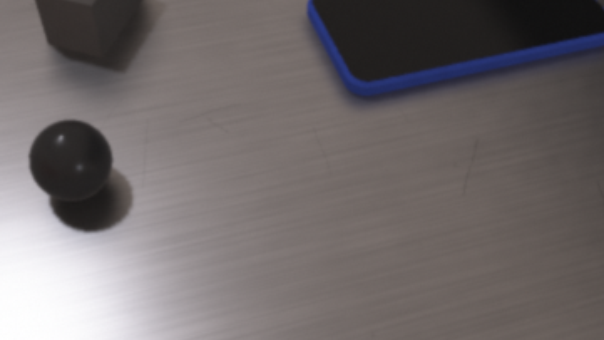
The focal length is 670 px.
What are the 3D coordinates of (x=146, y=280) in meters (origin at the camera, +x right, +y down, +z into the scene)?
(-0.056, 0.040, 0.238)

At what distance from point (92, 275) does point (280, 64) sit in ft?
0.433

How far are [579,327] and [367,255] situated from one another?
0.077 meters

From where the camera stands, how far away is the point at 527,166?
285mm

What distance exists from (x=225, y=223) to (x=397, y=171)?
7.5 centimetres

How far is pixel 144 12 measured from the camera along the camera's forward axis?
327 mm

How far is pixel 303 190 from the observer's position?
0.268 meters

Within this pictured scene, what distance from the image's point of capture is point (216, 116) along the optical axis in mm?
289

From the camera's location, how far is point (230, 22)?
327mm

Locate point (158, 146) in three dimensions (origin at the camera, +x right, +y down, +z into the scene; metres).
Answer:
(-0.060, -0.010, 0.276)

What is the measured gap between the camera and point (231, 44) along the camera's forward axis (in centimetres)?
31.7

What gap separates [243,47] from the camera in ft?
1.038

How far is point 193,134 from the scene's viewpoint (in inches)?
11.08

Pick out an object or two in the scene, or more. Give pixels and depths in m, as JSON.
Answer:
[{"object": "ball", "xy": [71, 159], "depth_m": 0.234}, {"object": "phone", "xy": [457, 22], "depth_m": 0.325}]
